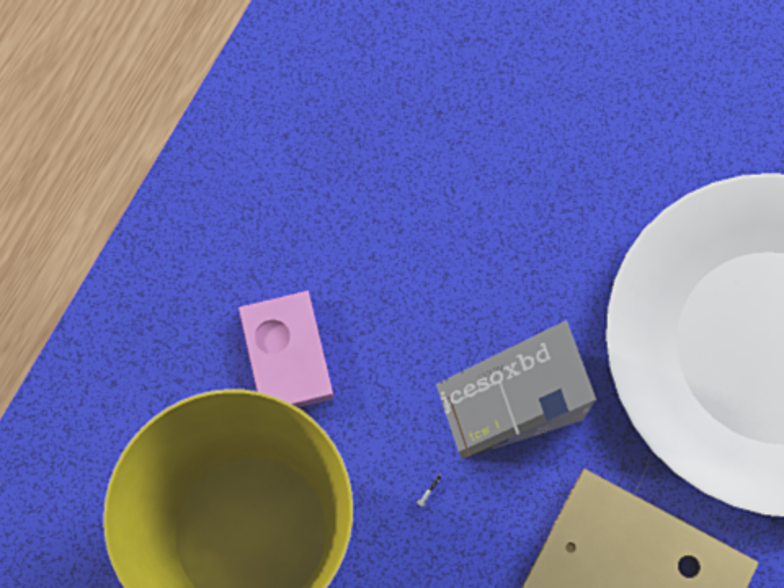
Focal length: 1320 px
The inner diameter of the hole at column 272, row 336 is 22 mm.
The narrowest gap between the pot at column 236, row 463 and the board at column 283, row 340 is 22 mm.
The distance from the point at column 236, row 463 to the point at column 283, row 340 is 80 mm.
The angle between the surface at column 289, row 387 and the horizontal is 0 deg.
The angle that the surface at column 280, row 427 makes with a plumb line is 11 deg.
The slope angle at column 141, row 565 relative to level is 79 deg.
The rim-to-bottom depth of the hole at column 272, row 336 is 4 mm.
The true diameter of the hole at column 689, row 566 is 13 mm.
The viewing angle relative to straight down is 17 deg.
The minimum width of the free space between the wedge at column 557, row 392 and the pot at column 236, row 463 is 85 mm.
